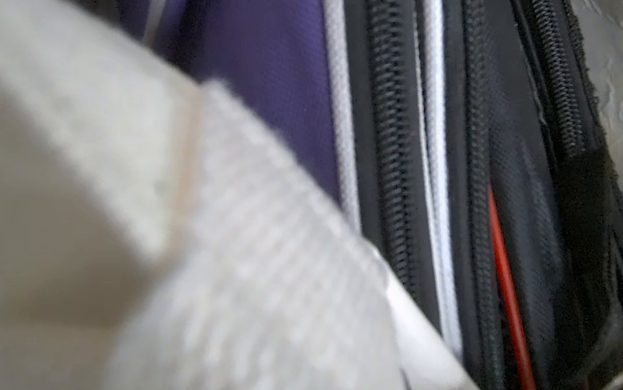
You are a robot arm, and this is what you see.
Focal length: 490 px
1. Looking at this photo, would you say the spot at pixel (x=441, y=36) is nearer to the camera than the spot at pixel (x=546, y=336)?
yes
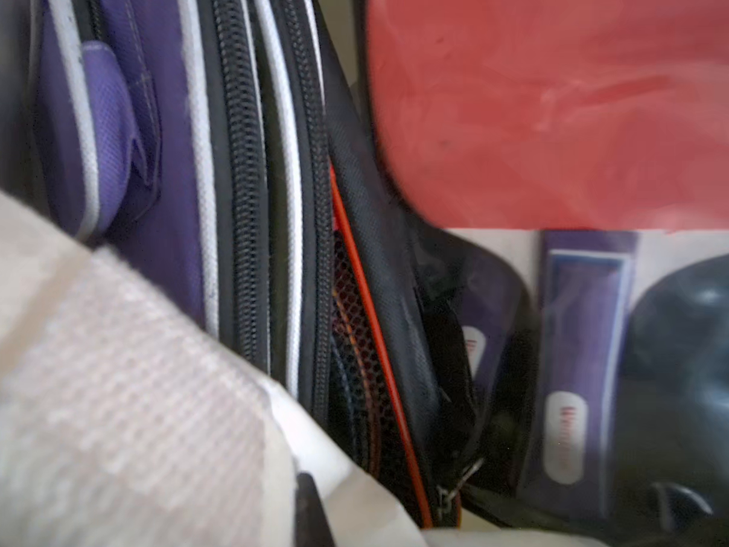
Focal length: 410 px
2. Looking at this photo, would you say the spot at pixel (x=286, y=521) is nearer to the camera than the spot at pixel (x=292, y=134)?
yes
